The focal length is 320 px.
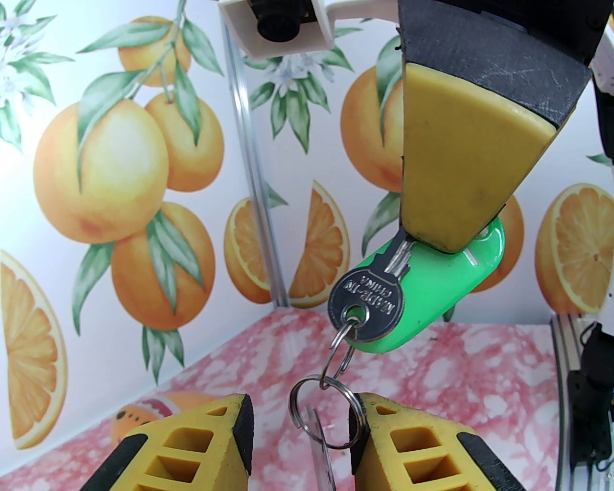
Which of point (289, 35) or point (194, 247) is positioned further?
point (194, 247)

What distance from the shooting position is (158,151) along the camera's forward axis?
62.0 centimetres

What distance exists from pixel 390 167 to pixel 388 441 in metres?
0.655

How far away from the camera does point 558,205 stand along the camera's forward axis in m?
0.468

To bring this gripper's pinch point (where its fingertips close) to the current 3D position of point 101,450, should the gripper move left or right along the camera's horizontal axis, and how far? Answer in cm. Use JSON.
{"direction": "left", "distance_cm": 32.6}

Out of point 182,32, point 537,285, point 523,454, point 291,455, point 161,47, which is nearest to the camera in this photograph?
point 523,454

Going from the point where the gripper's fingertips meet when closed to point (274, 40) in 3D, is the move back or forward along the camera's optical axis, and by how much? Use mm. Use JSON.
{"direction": "forward", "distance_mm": 22}

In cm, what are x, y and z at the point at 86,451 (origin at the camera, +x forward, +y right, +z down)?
(36.0, -36.5, 34.9)

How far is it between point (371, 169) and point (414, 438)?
66.2 centimetres

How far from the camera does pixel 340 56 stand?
63.4 centimetres

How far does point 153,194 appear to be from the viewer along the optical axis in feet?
2.023

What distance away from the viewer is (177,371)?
64.3 cm

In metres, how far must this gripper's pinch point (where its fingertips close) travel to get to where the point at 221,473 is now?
0.041

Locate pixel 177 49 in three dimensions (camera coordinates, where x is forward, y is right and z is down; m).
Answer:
(0.632, -0.299, -0.483)

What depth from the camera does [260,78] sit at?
0.762 meters

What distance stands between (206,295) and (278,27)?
68.4 cm

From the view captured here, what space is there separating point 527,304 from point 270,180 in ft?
2.297

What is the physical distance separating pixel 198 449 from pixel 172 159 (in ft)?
2.223

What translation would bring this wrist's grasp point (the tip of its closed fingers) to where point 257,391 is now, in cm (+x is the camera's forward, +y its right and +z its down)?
(43.8, -7.0, 21.1)

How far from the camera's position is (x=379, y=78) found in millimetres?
605

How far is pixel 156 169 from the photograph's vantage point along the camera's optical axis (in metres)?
0.620

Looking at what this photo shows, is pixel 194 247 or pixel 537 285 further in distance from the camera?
pixel 194 247

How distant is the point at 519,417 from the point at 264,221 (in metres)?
0.746

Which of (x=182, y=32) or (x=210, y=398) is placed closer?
(x=210, y=398)

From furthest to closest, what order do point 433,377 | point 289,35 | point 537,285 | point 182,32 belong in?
point 182,32 > point 537,285 > point 433,377 > point 289,35

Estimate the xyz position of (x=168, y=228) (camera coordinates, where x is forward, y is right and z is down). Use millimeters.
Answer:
(649, -279, -38)

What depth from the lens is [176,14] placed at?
0.607 metres
